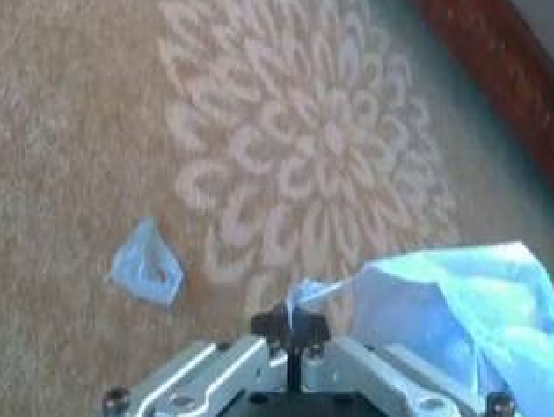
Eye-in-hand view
Please report the distance between the lens and pixel (547, 99). Measure in centimetres. Roughly is fine. Just the number. 72
Find the difference in distance from the camera, pixel (440, 78) versus pixel (111, 365). Measure in centimetres. Roughly is fine. Just the number. 43
Compute the depth of pixel (109, 95) in camera coordinates. Measure in centimetres. Roughly is fine. Just the number. 46
How much distance lies between pixel (109, 95) and pixel (414, 141), point to point? Measure in centimetres. Roughly is fine. Just the number. 42
